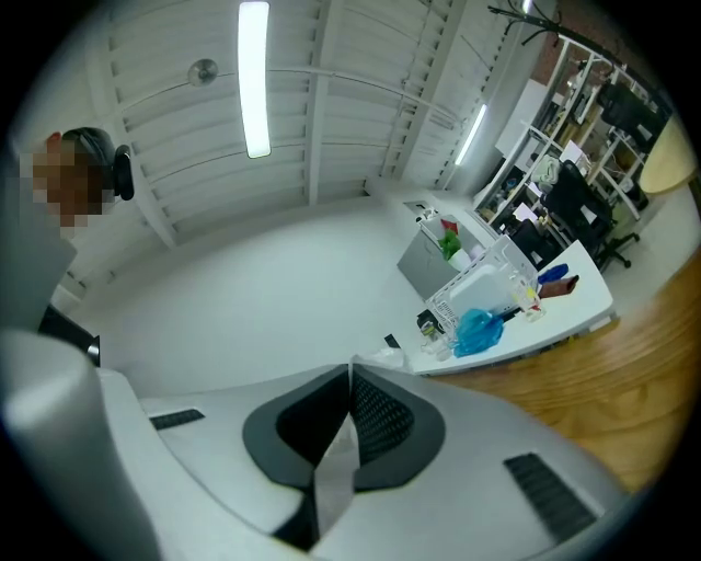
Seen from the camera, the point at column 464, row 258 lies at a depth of 67.0 cm.
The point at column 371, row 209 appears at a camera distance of 203.6 cm.
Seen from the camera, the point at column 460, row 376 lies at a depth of 42.9 cm.
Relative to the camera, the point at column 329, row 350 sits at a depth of 109.3 cm.
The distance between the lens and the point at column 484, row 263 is 49.6 cm.
